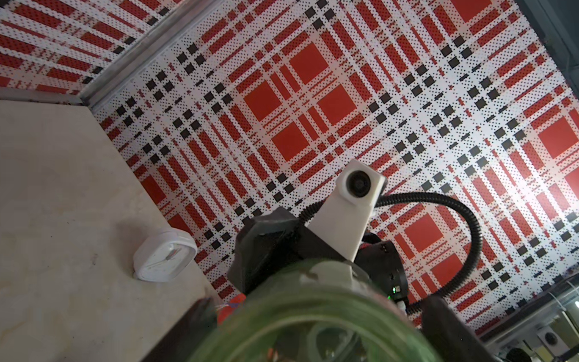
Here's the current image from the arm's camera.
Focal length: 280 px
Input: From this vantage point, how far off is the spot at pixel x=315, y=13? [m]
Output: 0.639 metres
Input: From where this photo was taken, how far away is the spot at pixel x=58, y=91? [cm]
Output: 67.3 centimetres
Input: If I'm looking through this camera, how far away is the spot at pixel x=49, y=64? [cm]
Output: 59.9 centimetres
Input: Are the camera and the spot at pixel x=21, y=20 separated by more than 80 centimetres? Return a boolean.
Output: false
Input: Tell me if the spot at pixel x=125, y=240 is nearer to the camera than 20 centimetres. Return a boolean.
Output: false
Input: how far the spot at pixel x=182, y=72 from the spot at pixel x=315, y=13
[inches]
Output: 13.9 inches
